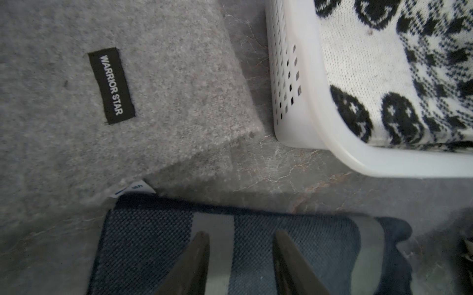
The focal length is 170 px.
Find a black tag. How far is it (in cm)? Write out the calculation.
Location: (111, 85)
Edge pixels: (102, 49), (121, 121)
Size in the image = √((121 − 102)² + (121 − 49)²) = 74 px
True size ≈ 4.9 cm
Depth = focal length × true size / size in the image = 170 × 4.9 / 74 = 11.3 cm
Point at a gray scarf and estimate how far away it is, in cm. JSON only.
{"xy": [166, 107], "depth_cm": 11.2}
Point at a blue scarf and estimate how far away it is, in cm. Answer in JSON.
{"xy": [148, 250], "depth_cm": 11.2}
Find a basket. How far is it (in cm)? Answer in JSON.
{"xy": [289, 76], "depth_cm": 13.4}
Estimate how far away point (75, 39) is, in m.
0.108
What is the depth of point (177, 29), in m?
0.125
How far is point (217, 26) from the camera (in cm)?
13.3
